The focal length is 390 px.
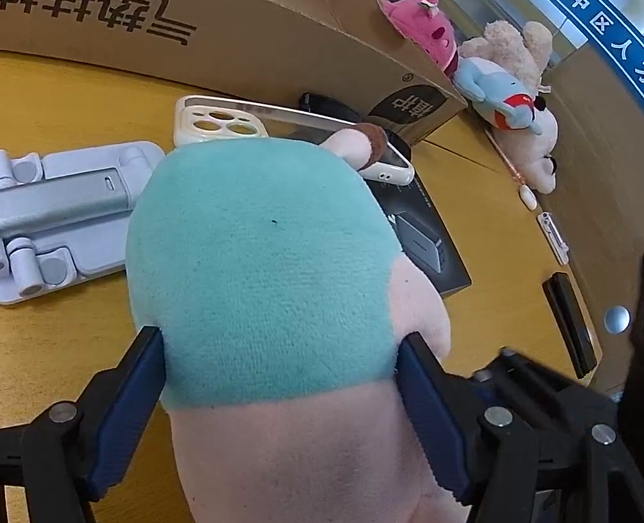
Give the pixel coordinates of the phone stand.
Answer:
(54, 215)

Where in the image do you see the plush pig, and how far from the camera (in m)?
(265, 273), 0.103 m

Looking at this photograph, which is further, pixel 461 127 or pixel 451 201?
pixel 461 127

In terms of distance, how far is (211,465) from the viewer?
0.094 meters

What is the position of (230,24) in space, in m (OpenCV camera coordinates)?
(-0.052, -0.139, 0.197)

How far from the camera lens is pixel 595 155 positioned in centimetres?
66.1

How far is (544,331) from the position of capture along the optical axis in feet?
1.465

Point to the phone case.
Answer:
(278, 132)

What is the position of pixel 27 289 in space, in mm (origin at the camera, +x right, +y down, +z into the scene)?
(-104, 12, 112)

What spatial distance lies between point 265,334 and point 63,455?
2.26 inches

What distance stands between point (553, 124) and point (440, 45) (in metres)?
0.290

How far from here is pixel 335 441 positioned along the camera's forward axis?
0.315ft

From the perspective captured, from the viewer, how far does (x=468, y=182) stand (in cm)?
49.5

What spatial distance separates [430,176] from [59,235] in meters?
0.375

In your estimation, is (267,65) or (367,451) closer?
(367,451)

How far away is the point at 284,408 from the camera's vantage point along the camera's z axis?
3.77 inches

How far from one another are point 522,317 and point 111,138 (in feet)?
1.429

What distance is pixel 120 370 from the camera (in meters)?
0.084

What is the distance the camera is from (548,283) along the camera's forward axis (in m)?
0.513

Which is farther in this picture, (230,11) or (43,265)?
(230,11)
